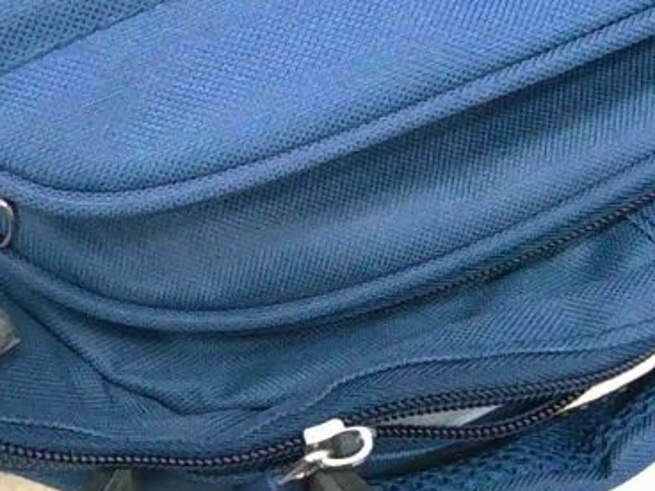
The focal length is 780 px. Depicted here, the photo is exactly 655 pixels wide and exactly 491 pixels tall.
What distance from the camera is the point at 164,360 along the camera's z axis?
15.9cm

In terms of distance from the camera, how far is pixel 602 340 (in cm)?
15.9

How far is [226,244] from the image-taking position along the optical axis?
141 millimetres

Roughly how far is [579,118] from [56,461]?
0.12 m

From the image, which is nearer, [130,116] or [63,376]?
[130,116]

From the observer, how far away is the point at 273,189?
5.38 inches

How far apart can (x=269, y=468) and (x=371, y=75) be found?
0.276 feet

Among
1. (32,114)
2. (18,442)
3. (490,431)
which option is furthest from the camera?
(490,431)

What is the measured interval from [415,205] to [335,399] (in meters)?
0.04

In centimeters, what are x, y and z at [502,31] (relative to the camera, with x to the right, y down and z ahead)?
(2.8, -3.5, 13.3)

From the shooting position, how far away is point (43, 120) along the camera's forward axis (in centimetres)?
12.6

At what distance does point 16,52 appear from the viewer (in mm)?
126

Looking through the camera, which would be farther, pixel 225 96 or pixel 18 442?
pixel 18 442

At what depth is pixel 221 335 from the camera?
0.15m

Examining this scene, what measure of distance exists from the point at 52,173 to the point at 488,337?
91mm

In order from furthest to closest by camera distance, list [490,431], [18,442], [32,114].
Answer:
1. [490,431]
2. [18,442]
3. [32,114]

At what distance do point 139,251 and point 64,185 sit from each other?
20 millimetres

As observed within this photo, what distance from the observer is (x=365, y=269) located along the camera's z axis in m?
0.15

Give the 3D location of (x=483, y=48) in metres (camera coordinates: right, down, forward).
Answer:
(0.025, -0.032, 0.132)

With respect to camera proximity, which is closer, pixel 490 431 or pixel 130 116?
pixel 130 116

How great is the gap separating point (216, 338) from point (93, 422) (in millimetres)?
32

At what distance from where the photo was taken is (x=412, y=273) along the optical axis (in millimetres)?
150

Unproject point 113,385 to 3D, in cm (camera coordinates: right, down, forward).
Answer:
(-4.6, 3.0, 15.8)
